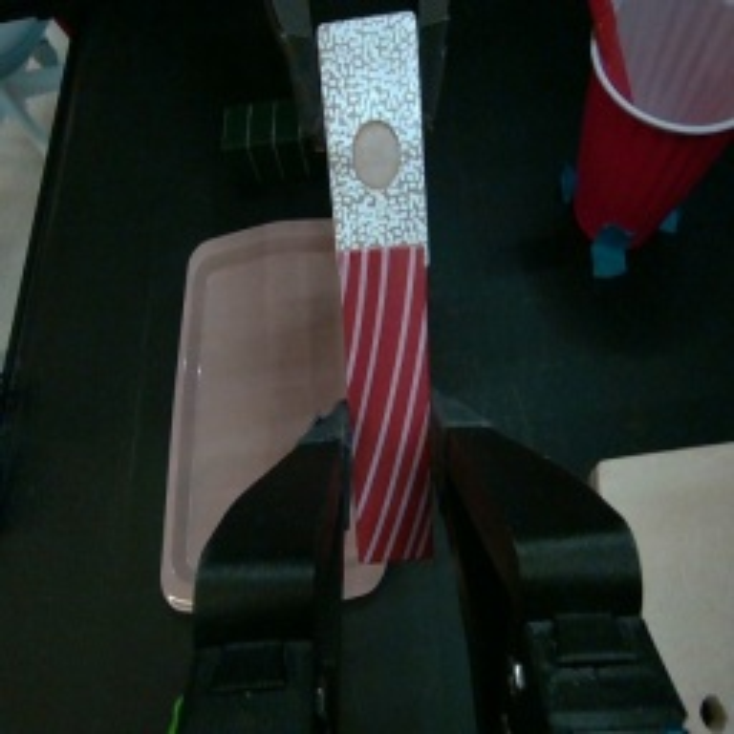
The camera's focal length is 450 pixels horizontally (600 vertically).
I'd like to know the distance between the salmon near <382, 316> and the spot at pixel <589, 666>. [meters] approx 0.075 m
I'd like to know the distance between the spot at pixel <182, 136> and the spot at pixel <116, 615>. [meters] approx 0.301 m
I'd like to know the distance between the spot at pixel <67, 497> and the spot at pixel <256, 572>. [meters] approx 0.289 m
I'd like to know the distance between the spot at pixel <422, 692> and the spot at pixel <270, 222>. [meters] approx 0.271 m
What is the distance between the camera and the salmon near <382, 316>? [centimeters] It's roughly 12.0 cm from the lens.
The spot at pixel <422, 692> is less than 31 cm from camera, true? Yes
